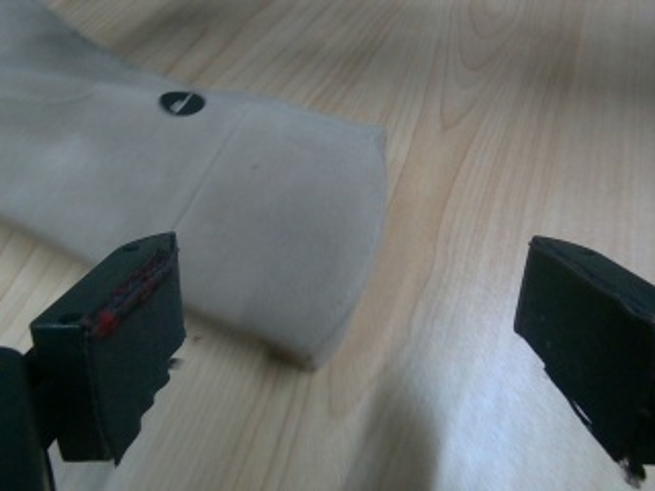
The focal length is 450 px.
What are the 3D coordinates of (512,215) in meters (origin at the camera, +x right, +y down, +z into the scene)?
(0.069, -0.011, 0.168)

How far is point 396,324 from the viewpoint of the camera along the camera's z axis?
0.141 metres

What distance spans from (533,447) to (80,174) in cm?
16.5

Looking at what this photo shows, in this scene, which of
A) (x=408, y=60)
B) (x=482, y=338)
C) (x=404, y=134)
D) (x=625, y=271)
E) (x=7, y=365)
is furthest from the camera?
(x=408, y=60)

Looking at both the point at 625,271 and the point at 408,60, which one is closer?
the point at 625,271

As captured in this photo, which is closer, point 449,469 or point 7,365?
point 7,365

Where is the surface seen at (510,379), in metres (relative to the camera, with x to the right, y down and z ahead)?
(0.054, 0.040, 0.134)

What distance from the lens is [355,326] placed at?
0.458 ft

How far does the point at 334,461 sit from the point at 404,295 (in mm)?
55

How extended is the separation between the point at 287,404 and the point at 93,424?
2.67 inches

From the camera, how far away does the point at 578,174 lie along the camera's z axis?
7.14 inches

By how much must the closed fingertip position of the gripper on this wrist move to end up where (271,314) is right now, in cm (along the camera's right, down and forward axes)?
(-2.2, 1.3, 2.2)

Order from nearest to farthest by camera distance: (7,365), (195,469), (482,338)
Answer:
(7,365) < (195,469) < (482,338)

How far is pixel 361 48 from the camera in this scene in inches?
8.59

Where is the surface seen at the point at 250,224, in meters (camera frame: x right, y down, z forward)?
(-0.025, -0.007, 0.145)

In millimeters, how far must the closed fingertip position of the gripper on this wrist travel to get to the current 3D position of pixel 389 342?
35

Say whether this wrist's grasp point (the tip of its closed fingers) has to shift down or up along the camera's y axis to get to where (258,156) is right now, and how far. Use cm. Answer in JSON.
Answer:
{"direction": "up", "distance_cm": 3.9}

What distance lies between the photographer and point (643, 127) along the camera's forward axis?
19.9 cm

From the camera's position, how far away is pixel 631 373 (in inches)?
2.80

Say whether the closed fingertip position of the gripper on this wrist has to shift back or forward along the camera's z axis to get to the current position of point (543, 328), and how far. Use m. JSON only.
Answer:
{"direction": "back", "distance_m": 0.023}

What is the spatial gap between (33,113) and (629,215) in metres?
0.225

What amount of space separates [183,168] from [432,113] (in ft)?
0.362

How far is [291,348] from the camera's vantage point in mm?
133

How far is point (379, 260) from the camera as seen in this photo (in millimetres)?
153

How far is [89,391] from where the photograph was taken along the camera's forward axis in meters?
0.063

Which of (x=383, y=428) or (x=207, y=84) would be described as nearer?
(x=383, y=428)

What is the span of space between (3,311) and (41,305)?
12 mm
